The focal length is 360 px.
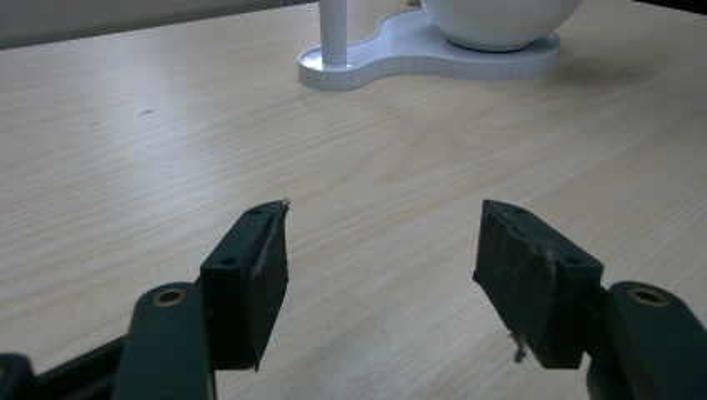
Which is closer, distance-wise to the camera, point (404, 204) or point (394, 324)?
point (394, 324)

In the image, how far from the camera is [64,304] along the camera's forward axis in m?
0.139

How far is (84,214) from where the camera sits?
175 millimetres

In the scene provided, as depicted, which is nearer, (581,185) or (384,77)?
(581,185)

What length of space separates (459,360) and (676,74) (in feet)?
1.126

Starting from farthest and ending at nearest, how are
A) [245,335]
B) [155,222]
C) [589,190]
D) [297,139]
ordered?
[297,139], [589,190], [155,222], [245,335]

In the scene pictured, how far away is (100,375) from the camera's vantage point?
0.061 metres

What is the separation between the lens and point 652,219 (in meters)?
0.176

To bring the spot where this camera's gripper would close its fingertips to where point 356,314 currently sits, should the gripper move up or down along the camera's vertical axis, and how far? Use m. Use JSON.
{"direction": "down", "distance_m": 0.036}

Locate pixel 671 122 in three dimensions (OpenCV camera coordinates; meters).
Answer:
(0.218, -0.053, 0.246)

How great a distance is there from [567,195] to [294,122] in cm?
16.8

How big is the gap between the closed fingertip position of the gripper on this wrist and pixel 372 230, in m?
0.056

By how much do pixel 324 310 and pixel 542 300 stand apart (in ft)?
0.279

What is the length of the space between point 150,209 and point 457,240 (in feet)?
0.487

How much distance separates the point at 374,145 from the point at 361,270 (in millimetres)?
93

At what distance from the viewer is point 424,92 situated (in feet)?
0.907

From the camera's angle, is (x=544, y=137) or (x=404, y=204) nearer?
(x=404, y=204)

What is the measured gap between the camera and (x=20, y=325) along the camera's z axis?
13.2 cm

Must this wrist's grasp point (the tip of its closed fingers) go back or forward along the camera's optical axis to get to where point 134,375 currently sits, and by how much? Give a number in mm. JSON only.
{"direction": "back", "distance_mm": 64}

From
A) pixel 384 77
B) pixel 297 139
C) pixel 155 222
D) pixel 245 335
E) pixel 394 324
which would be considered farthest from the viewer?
pixel 384 77

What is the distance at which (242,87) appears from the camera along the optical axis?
0.280 meters

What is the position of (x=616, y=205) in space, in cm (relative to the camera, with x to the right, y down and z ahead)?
(13.4, 0.3, 18.3)

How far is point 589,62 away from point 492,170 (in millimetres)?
211

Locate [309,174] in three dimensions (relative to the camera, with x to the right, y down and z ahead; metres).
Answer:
(-0.024, -0.014, 0.200)

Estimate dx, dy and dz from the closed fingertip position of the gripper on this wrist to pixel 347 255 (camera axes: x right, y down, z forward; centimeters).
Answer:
(-1.2, 1.7, 4.5)

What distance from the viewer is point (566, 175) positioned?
20.1 centimetres

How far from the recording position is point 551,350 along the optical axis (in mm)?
72
